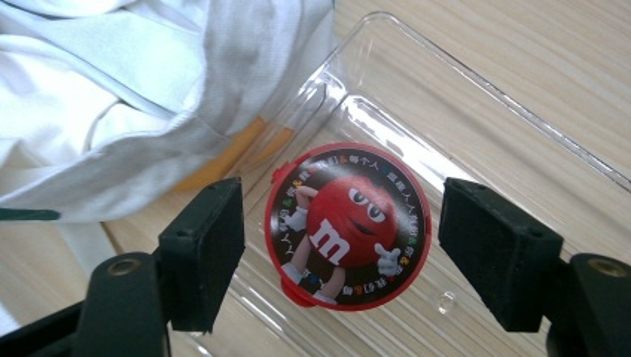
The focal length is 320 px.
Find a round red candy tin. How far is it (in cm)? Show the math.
Pixel: (347, 225)
Opposite edges: (348, 143), (348, 310)
Apparent span = 310 - 143 = 167 px
Physical span: about 6.3 cm
Distance = focal length * physical span / apparent span = 320 * 6.3 / 167 = 12.1 cm
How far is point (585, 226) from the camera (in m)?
0.205
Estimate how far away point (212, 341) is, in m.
0.191
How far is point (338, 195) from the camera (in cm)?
12.3
